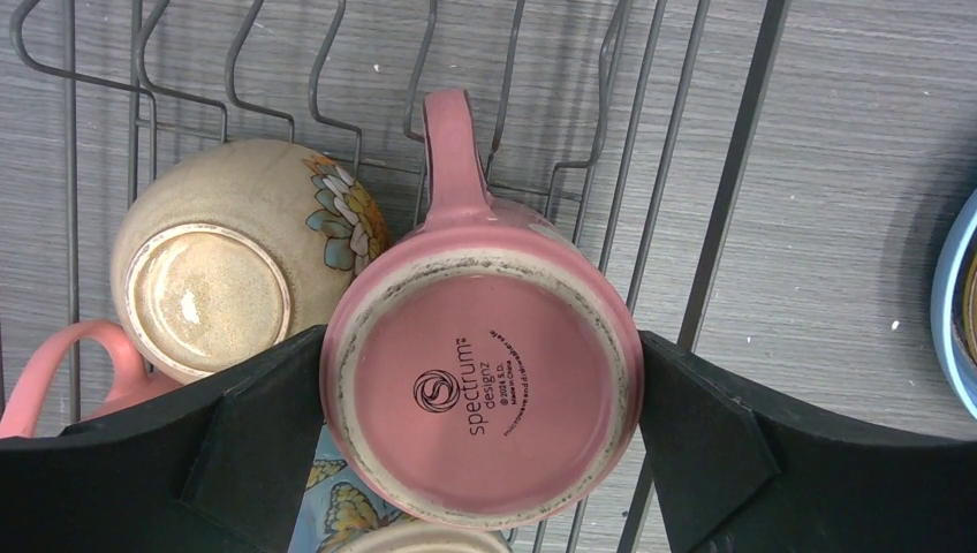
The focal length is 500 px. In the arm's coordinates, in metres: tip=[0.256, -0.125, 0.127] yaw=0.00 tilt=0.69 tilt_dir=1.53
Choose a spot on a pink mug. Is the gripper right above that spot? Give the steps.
Pink mug: pixel (483, 377)
Spot straight below the gripper: (477, 339)
Gap right in the picture ≈ 0.001 m
Gap up in the picture ≈ -0.003 m
Picture right, in the arm's axes = (cos(yaw), sin(yaw)) = (cos(0.00), sin(0.00)) = (1.000, 0.000)
Picture up, in the arm's axes = (-sin(yaw), cos(yaw)) = (0.000, 1.000)
Move = gap right × picture right + gap up × picture up = 0.001 × (1.000, 0.000) + (-0.003) × (0.000, 1.000) = (0.001, -0.003) m
Goal = tip + move = (0.256, -0.125) + (0.001, -0.003) = (0.257, -0.128) m
Distance to move = √(0.001² + (-0.003)²) = 0.003 m
Lined up (within 0.02 m)? 0.003 < 0.02, so yes
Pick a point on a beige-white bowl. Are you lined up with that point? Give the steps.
Beige-white bowl: pixel (252, 233)
Spot straight below the gripper: (477, 339)
Gap right in the picture ≈ -0.077 m
Gap up in the picture ≈ 0.029 m
Picture right, in the arm's axes = (cos(yaw), sin(yaw)) = (cos(0.00), sin(0.00)) = (1.000, 0.000)
Picture up, in the arm's axes = (-sin(yaw), cos(yaw)) = (0.000, 1.000)
Move = gap right × picture right + gap up × picture up = -0.077 × (1.000, 0.000) + 0.029 × (0.000, 1.000) = (-0.077, 0.029) m
Goal = tip + move = (0.256, -0.125) + (-0.077, 0.029) = (0.179, -0.096) m
Distance to move = √((-0.077)² + 0.029²) = 0.082 m
Lined up (within 0.02 m)? 0.082 ≥ 0.02, so no
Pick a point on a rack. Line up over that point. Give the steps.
Rack: pixel (151, 126)
Spot straight below the gripper: (477, 339)
Gap right in the picture ≈ -0.159 m
Gap up in the picture ≈ 0.074 m
Picture right, in the arm's axes = (cos(yaw), sin(yaw)) = (cos(0.00), sin(0.00)) = (1.000, 0.000)
Picture up, in the arm's axes = (-sin(yaw), cos(yaw)) = (0.000, 1.000)
Move = gap right × picture right + gap up × picture up = -0.159 × (1.000, 0.000) + 0.074 × (0.000, 1.000) = (-0.159, 0.074) m
Goal = tip + move = (0.256, -0.125) + (-0.159, 0.074) = (0.097, -0.051) m
Distance to move = √((-0.159)² + 0.074²) = 0.175 m
Lined up already (within 0.02 m)? 0.175 ≥ 0.02, so no
